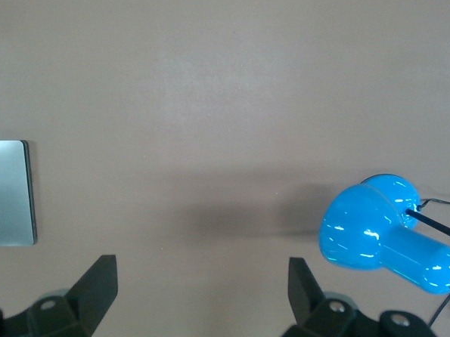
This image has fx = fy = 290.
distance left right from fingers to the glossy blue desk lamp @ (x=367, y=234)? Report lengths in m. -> About 0.180 metres right.
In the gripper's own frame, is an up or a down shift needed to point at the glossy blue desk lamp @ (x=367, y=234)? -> Move down.
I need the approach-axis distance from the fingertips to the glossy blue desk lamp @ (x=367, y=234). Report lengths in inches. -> 6.8 inches more.
